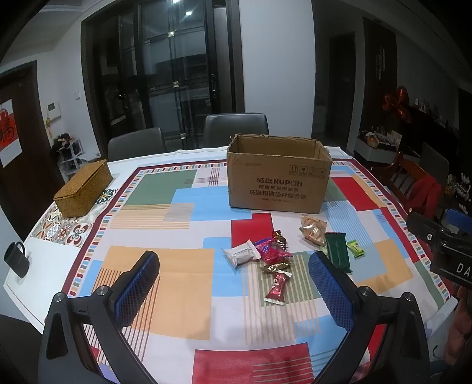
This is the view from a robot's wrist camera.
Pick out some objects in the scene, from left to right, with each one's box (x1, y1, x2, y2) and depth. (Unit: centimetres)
- black chair: [108, 127, 166, 161]; 86.6 cm
- black chair: [203, 113, 269, 147]; 100.7 cm
- white snack packet: [223, 240, 261, 269]; 32.9 cm
- brown cardboard box: [227, 134, 332, 214]; 38.7 cm
- red snack packet: [254, 237, 293, 264]; 31.9 cm
- red snack packet: [263, 270, 292, 305]; 26.8 cm
- brown snack packet: [272, 230, 287, 251]; 37.6 cm
- brown snack packet: [299, 215, 327, 246]; 35.0 cm
- dark green snack packet: [325, 232, 352, 273]; 32.3 cm
- small bright green packet: [347, 240, 365, 258]; 33.2 cm

